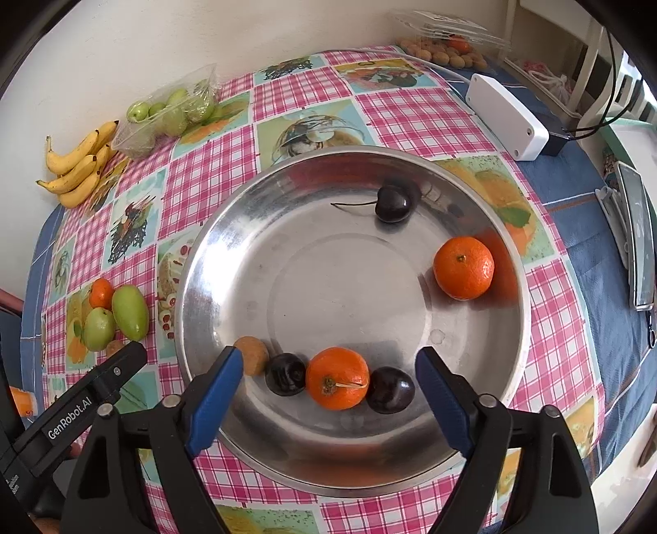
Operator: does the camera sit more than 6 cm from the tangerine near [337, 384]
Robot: yes
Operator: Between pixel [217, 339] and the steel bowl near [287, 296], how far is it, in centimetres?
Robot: 6.2 cm
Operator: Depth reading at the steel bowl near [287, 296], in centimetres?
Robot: 18.0 cm
